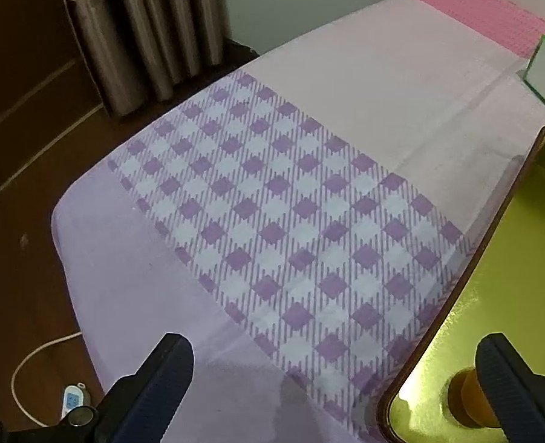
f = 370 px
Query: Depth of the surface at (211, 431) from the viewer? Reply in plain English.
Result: Looking through the camera, the surface at (211, 431) is about 17.4 centimeters away.
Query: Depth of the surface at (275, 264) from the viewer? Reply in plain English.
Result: Looking through the camera, the surface at (275, 264) is about 21.9 centimeters away.
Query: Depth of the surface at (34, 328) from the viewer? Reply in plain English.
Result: Looking through the camera, the surface at (34, 328) is about 78.1 centimeters away.
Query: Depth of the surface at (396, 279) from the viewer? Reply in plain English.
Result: Looking through the camera, the surface at (396, 279) is about 20.5 centimeters away.
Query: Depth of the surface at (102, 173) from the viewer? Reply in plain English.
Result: Looking through the camera, the surface at (102, 173) is about 26.9 centimeters away.
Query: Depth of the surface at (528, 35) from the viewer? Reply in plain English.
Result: Looking through the camera, the surface at (528, 35) is about 33.7 centimeters away.
